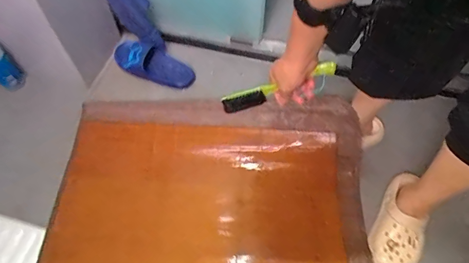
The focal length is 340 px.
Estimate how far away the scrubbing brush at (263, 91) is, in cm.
61.3
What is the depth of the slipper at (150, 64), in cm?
110.8
